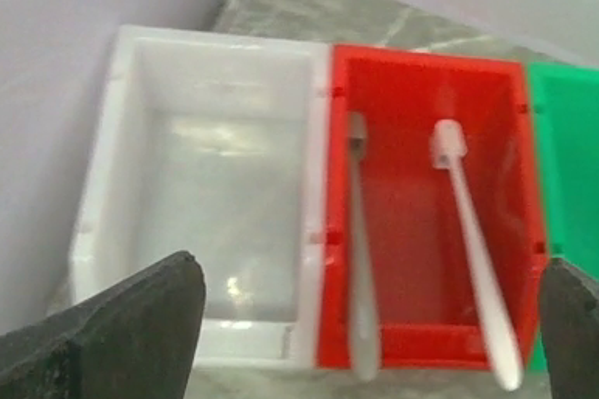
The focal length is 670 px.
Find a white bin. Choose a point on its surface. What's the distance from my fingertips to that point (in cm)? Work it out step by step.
Where the fingertips would meet: at (367, 266), depth ≈ 14.9 cm
White bin: at (207, 156), depth ≈ 43.3 cm
Forward = object depth − fingertip depth = 43.3 − 14.9 = 28.4 cm
Right of the fingertips ≈ -11.6 cm
Down from the fingertips ≈ -3.8 cm
Distance = √(forward² + right² + down²) = √(28.4² + (-11.6)² + (-3.8)²) = 30.9 cm
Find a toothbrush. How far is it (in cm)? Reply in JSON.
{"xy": [449, 140], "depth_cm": 44.4}
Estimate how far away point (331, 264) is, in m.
0.338
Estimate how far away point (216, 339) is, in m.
0.349
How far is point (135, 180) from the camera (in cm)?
39.7
